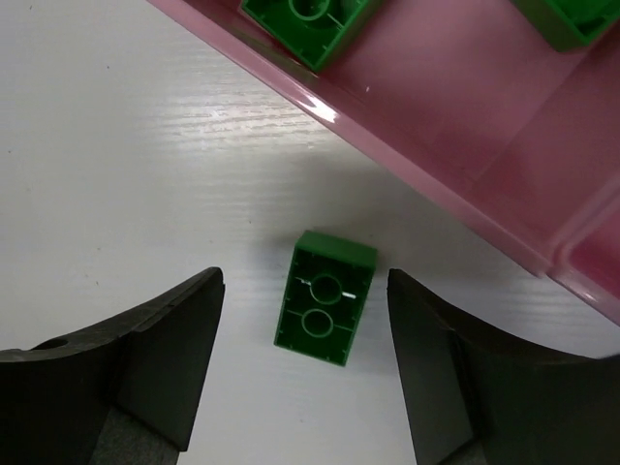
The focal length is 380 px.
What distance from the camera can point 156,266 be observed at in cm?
18.7

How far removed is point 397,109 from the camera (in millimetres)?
142

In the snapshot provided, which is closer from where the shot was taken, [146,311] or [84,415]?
[84,415]

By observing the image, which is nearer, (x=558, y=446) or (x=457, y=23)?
(x=558, y=446)

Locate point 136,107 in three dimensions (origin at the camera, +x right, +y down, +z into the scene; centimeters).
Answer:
(-8.0, -5.4, 16.4)

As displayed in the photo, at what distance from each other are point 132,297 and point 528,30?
0.21 meters

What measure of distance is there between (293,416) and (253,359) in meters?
0.04

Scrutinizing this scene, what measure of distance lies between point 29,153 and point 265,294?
0.437 feet

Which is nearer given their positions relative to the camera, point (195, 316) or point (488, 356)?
point (488, 356)

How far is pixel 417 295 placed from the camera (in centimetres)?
11.1

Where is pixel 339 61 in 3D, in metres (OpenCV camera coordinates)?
(0.008, -0.062, 0.140)

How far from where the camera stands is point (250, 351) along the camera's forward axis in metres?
0.19

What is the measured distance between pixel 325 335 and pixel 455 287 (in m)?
0.06

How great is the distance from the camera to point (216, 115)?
0.16 m

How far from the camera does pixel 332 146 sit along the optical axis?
154 mm

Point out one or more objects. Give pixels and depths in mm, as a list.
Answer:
- pink container (436, 126): 141 mm

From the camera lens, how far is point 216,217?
173 millimetres

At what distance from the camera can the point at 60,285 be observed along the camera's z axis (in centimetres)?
20.2
